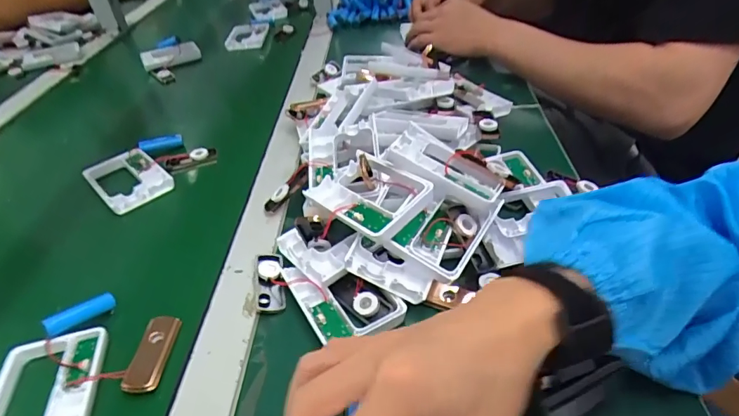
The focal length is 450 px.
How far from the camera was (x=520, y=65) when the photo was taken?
2.196 feet

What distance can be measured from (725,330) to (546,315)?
0.124 m

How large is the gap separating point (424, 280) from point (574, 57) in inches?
16.97

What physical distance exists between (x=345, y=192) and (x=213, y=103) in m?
1.009

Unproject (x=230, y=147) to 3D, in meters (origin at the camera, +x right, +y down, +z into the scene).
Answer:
(-0.382, -0.164, 1.238)

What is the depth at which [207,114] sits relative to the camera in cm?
128.7

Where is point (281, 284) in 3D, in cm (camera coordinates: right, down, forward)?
(-7.1, 6.2, 36.5)

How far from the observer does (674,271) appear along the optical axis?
25.9cm

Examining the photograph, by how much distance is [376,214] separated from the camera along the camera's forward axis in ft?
1.144

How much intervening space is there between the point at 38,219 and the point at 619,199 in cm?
136.6

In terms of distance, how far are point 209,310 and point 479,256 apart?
0.222m

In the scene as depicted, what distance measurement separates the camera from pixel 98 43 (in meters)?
0.962

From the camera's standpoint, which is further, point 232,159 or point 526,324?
point 232,159

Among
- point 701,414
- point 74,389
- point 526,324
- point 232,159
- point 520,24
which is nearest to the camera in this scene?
point 526,324

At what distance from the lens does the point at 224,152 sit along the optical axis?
1.255 meters

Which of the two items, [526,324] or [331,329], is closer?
[526,324]

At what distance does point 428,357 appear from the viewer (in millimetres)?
208

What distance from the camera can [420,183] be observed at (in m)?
0.358

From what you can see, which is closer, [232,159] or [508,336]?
[508,336]

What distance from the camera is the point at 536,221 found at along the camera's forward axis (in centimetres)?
31.0

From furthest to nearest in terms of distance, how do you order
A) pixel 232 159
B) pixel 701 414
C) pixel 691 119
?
pixel 232 159
pixel 691 119
pixel 701 414

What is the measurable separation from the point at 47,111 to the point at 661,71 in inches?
52.61

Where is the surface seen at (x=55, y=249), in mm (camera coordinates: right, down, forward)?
(-844, 110, 1214)
